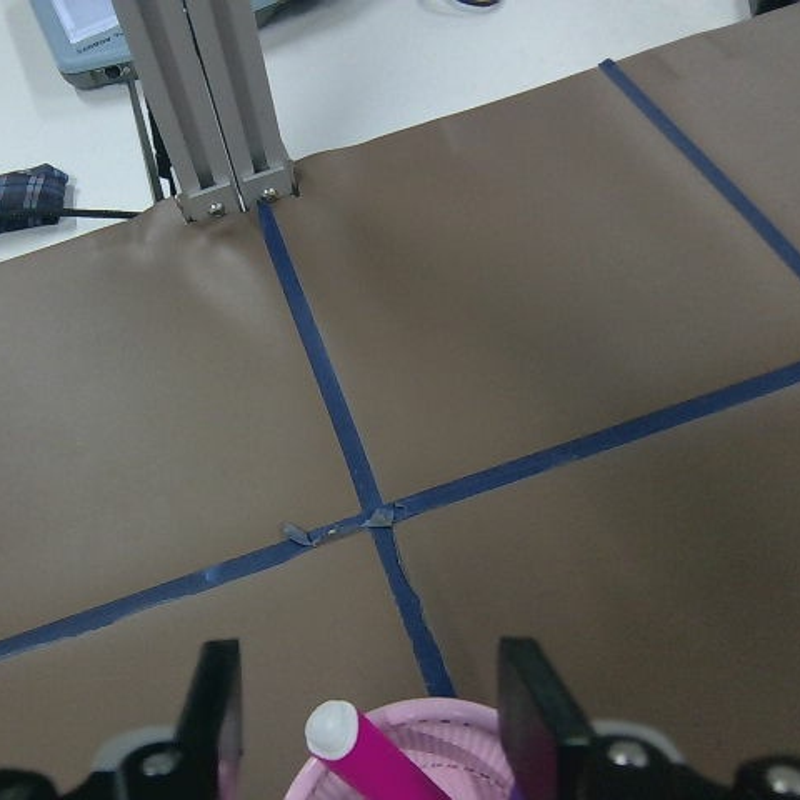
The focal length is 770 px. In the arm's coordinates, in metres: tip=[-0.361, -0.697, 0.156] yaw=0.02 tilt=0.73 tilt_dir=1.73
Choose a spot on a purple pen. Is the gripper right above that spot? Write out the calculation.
Purple pen: at (345, 740)
Spot straight below the gripper: (382, 731)
Offset right in the picture ≈ -0.009 m
Offset up in the picture ≈ -0.003 m
Picture right, in the arm's axes = (cos(yaw), sin(yaw)) = (cos(0.02), sin(0.02)) = (1.000, 0.020)
Picture up, in the arm's axes = (-sin(yaw), cos(yaw)) = (-0.020, 1.000)
Move = offset right × picture right + offset up × picture up = -0.009 × (1.000, 0.020) + (-0.003) × (-0.020, 1.000) = (-0.009, -0.003) m
Target = tip + move = (-0.361, -0.697) + (-0.009, -0.003) = (-0.370, -0.700) m
Length of the move = √((-0.009)² + (-0.003)²) = 0.009 m
Lined up (within 0.02 m)? 0.009 < 0.02, so yes
